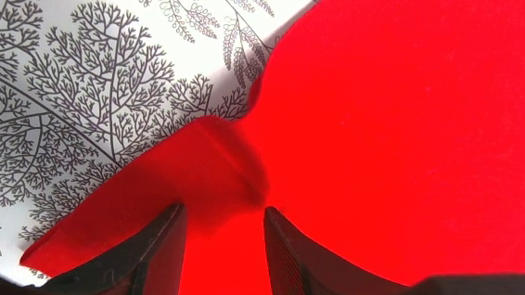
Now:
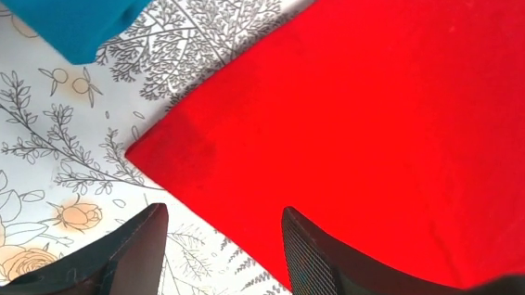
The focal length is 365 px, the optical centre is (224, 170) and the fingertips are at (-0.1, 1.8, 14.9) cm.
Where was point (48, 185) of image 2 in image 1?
out of view
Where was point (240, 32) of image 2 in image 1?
[119, 111]
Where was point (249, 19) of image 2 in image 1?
[128, 93]
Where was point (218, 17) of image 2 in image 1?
[80, 95]
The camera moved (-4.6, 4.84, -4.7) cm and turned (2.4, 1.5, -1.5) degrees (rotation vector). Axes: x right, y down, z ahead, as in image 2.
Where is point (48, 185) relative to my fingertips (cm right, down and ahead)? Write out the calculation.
Same point in image 1: out of view, so can't triangulate
Estimated depth: about 17.2 cm
Right of the camera = (x - centre x) * depth / focal length = (48 - 224) * 17.2 / 365 = -8.3 cm
Down from the camera = (y - centre y) * depth / focal length = (185 - 170) * 17.2 / 365 = 0.7 cm
Offset = (right, down, depth) - fingertips = (-8.3, 0.7, 17.2) - (-0.1, 1.8, 14.9) = (-8.2, -1.1, 2.3) cm
Would closing now pinch that exact spot? no
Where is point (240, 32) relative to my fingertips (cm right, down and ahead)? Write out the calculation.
Same point in image 1: (119, 111)
Lens distortion: small
Without the rotation = (119, 111) rotated by (-2.4, -1.5, 1.5) degrees = (111, 123)
Parallax in x = 111 - 240 = -129 px
Pixels from centre = 111 - 224 = -113 px
Depth = (focal length * move right - pixels from centre * move ahead) / parallax = (365 * (-4.6) - (-113) * (-4.7)) / (-129) = (-1679 - 531.1) / (-129) = -2210.1 / (-129) = 17.1 cm
Right of the camera = (x - centre x) * depth / focal length = (240 - 224) * 17.1 / 365 = 0.7 cm
Down from the camera = (y - centre y) * depth / focal length = (32 - 170) * 17.1 / 365 = -6.5 cm
Offset = (right, down, depth) - fingertips = (0.7, -6.5, 17.1) - (-0.1, 1.8, 14.9) = (0.8, -8.3, 2.2) cm
Would closing now pinch that exact spot? no
